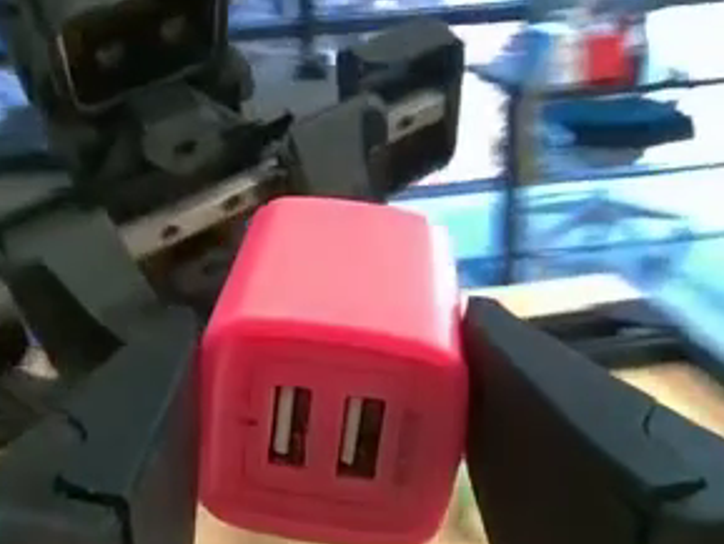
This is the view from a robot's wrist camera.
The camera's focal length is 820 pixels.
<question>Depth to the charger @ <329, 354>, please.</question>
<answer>I'd say 8.7 cm.</answer>
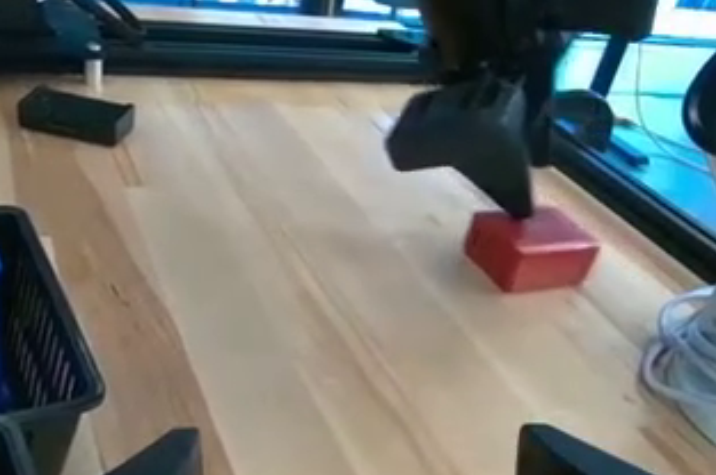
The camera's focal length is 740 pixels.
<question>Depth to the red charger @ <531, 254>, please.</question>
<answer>I'd say 37.9 cm.</answer>
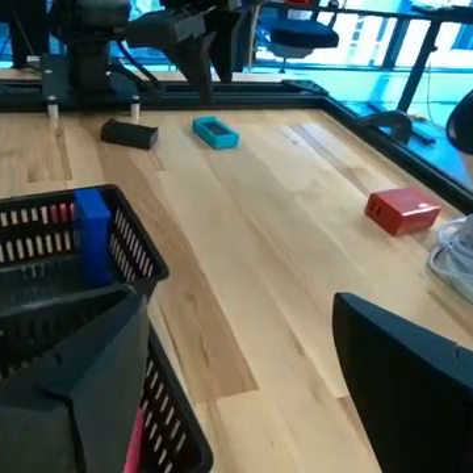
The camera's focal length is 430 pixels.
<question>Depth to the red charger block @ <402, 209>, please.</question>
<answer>I'd say 40.6 cm.</answer>
